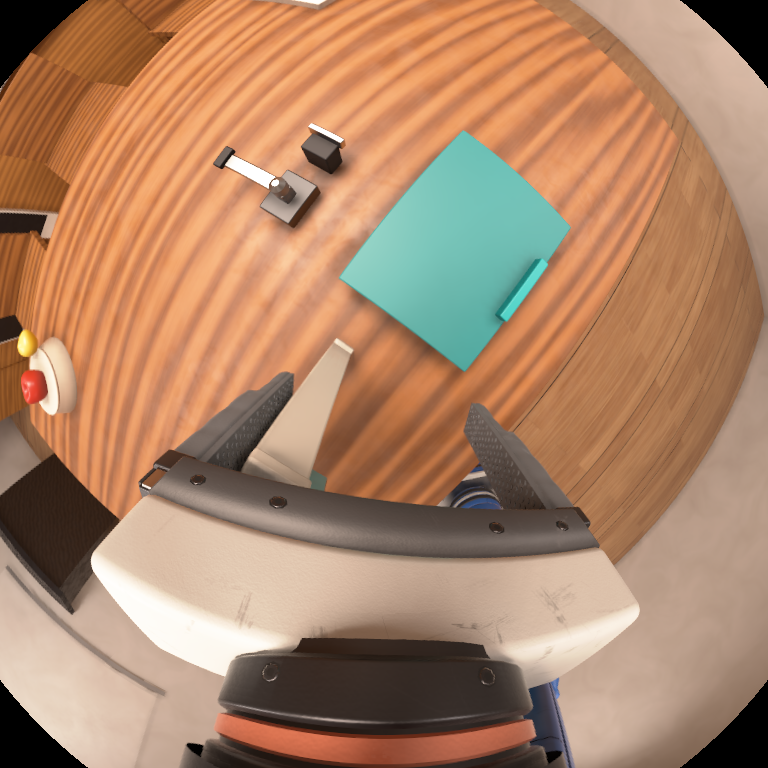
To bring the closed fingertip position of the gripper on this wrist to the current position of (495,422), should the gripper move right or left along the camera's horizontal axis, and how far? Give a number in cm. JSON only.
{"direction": "right", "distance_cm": 7.2}

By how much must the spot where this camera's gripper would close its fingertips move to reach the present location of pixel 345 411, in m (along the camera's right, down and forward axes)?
(-0.053, 0.025, 0.201)

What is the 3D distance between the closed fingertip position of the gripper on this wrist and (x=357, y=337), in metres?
0.188

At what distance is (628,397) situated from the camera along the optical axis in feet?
4.247

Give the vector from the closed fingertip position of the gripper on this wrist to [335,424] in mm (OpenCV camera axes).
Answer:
(-68, 44, 207)

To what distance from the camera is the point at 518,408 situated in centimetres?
41.8

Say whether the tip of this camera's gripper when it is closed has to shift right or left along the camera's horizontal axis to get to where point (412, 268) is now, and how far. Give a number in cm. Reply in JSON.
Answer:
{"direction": "right", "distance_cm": 3.2}

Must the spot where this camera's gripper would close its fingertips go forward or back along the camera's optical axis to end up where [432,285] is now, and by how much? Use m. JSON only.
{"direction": "forward", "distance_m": 0.094}

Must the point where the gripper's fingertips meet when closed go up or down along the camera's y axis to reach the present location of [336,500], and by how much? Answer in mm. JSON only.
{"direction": "down", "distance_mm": 17}

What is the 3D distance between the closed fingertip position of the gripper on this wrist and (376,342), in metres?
0.186

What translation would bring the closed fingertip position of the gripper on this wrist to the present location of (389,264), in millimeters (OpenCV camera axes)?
(8, -141, 86)

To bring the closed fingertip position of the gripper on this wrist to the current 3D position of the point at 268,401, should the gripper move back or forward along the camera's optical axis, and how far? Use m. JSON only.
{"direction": "back", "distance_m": 0.055}

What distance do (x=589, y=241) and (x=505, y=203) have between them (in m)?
0.191

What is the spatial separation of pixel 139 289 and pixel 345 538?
0.507 meters

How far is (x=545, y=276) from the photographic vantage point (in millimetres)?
356

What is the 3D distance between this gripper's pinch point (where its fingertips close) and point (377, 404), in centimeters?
20.0

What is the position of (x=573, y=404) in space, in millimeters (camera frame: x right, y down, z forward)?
(977, 106, 1287)

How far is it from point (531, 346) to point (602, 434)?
4.856 ft

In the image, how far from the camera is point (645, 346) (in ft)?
3.942

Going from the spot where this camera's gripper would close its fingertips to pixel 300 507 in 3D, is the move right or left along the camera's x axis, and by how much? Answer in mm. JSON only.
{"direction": "left", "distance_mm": 19}
